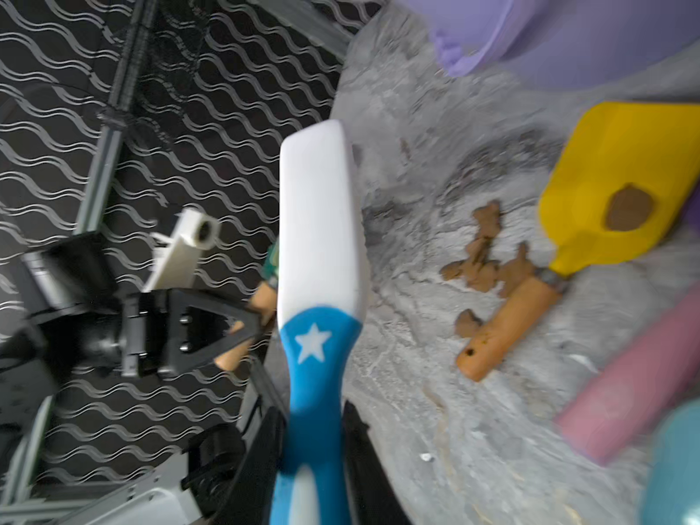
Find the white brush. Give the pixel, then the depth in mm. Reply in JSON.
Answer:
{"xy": [318, 218], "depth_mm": 113}

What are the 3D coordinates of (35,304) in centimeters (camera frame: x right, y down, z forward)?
(-26.5, 3.3, 21.4)

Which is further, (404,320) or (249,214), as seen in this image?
(249,214)

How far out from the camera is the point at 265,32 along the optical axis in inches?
24.21

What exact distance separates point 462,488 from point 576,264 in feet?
0.575

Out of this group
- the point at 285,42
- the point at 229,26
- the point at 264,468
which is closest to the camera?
the point at 264,468

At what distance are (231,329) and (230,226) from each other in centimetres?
43.2

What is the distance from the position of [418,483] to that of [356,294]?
25.3cm

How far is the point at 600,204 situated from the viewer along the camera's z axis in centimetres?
21.1

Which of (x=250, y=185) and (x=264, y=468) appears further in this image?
(x=250, y=185)

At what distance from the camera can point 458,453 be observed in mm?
253

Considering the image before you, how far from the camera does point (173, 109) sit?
0.533 m

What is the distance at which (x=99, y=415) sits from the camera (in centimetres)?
52.8

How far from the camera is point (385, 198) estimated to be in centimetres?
41.0

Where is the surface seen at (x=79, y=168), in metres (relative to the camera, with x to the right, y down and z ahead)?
(-0.478, -0.155, 0.455)

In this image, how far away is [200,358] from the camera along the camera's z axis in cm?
22.5

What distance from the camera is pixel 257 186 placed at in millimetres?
641

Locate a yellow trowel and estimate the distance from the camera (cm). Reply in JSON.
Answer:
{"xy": [655, 150], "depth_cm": 19.1}

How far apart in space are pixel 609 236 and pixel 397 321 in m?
0.191
